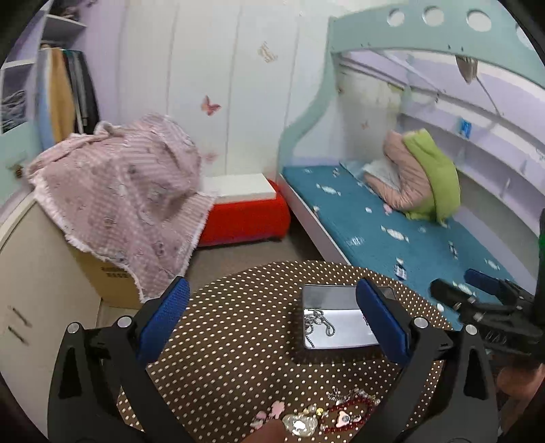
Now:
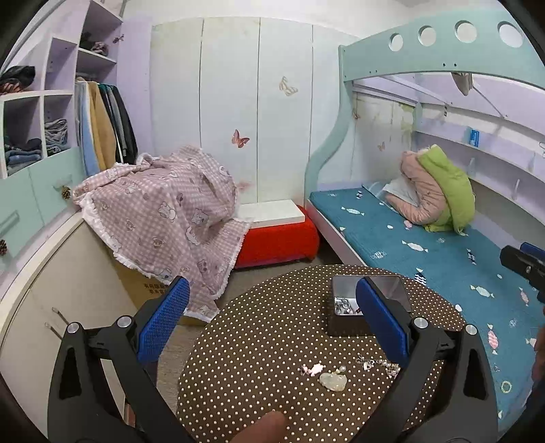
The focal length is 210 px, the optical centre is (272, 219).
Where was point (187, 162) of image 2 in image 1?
[147, 130]
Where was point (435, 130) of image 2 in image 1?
[424, 115]
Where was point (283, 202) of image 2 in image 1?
[254, 175]
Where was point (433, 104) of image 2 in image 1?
[423, 89]
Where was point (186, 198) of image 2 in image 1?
[140, 171]
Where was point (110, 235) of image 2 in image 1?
[63, 215]
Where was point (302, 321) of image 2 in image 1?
[262, 342]
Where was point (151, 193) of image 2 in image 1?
[99, 166]
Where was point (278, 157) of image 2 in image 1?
[250, 127]
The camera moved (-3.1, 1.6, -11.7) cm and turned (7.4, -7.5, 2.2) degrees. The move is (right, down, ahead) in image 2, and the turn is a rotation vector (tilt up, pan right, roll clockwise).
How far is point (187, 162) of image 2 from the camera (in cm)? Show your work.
In image 1: (147, 130)
Lens distortion: too large to triangulate
Depth by eye ≈ 100.8 cm
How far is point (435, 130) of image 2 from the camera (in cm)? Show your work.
In image 1: (424, 115)
Lens distortion: too large to triangulate
Depth by eye ≈ 131.9 cm
